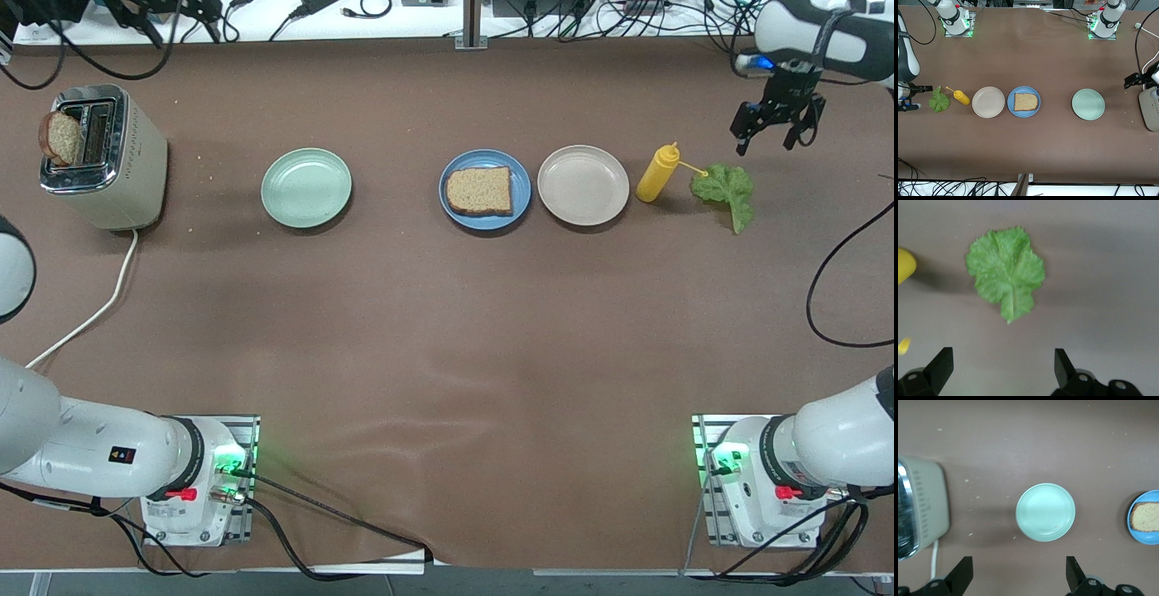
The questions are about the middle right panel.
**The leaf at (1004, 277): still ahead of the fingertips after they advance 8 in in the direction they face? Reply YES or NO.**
NO

